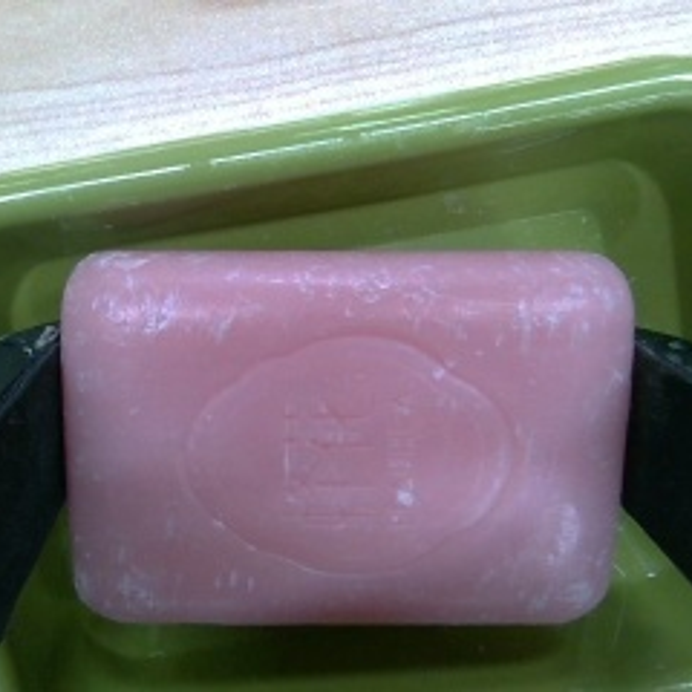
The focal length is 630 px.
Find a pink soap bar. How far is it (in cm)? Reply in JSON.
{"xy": [344, 413], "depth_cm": 7.3}
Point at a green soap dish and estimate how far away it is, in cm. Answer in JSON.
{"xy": [647, 162], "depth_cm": 9.8}
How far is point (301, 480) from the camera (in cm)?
7.4
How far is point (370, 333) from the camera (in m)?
0.071
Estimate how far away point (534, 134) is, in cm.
8.4
